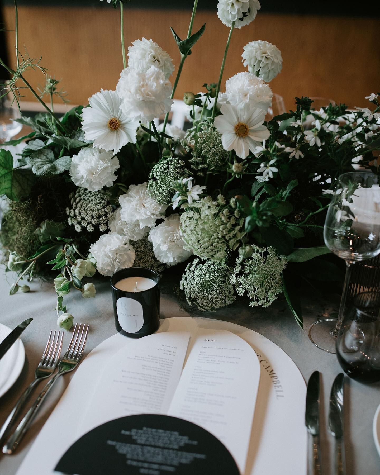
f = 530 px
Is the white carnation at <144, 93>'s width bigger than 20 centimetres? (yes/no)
No.
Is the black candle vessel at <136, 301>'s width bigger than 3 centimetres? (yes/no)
Yes.
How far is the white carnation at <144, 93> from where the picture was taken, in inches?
I'd estimate 26.5 inches.
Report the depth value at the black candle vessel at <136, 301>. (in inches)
It's about 27.1 inches away.
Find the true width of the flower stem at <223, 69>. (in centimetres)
That'd be about 0.4 centimetres.
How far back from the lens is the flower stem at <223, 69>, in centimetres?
Somewhere near 73.8 centimetres.
